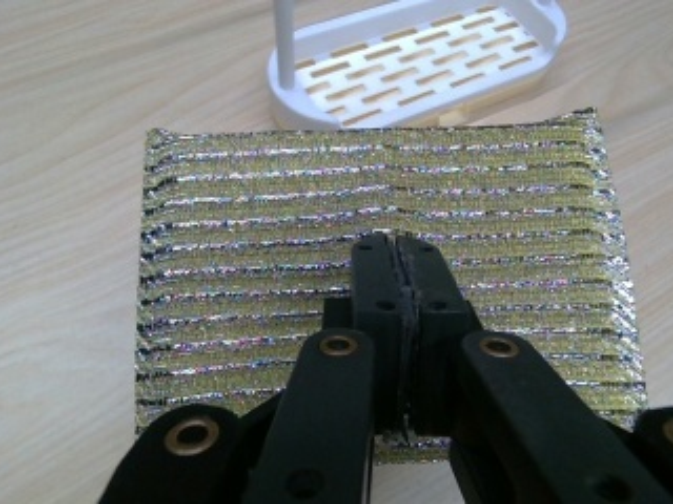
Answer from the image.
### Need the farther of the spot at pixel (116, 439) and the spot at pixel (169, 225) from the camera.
spot at pixel (116, 439)

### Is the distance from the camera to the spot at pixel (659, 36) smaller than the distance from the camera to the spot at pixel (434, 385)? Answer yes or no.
no

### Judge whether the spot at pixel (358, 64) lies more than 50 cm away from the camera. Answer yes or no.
no

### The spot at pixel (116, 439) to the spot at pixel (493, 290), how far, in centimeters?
14.9

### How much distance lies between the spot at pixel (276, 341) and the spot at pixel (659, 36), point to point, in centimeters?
32.1

